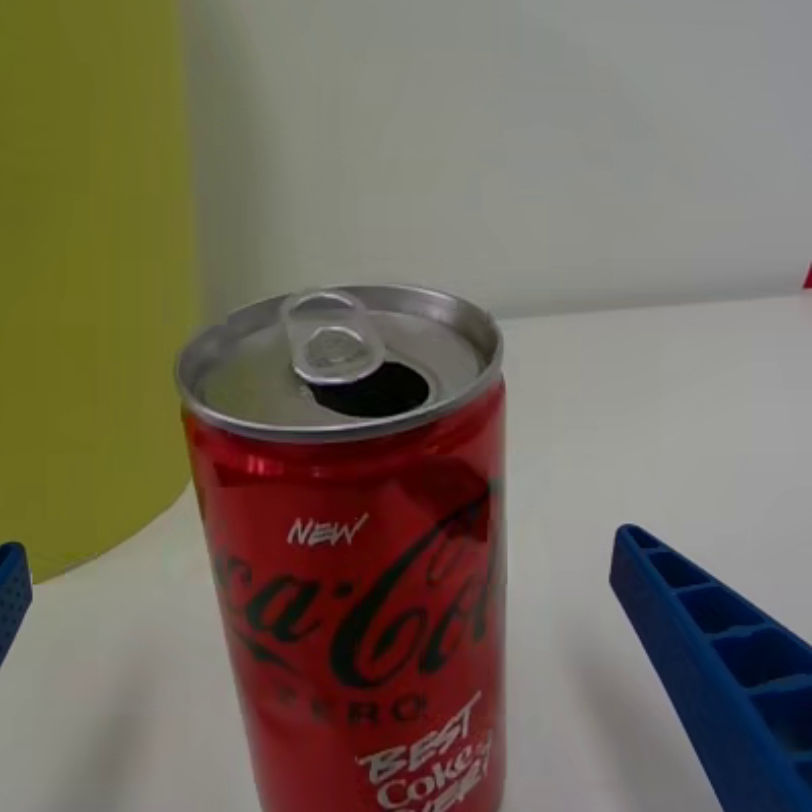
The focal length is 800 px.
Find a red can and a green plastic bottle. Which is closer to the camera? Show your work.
Red can: at (350, 494), depth ≈ 10.9 cm
Green plastic bottle: at (15, 240), depth ≈ 20.3 cm
Compare the depths: 10.9 < 20.3
Closer to the camera: red can
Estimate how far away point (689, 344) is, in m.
0.34
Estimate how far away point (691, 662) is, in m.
0.11
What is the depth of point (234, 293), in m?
0.39
